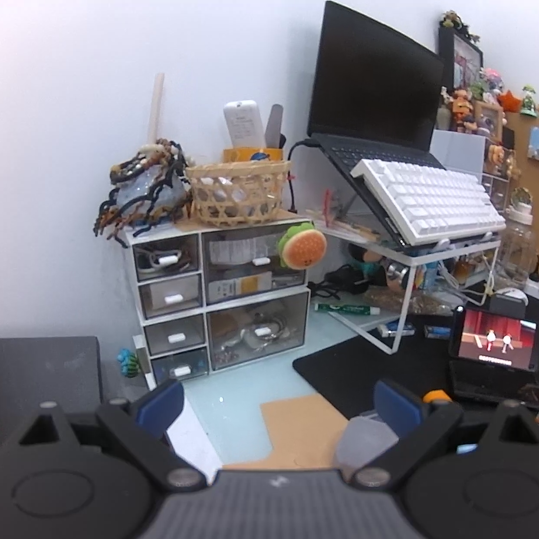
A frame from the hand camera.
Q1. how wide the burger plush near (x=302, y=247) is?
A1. approx. 5.7 centimetres

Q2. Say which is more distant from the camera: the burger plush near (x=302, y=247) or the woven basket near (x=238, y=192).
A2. the burger plush

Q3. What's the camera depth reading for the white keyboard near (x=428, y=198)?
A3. approx. 38.4 centimetres

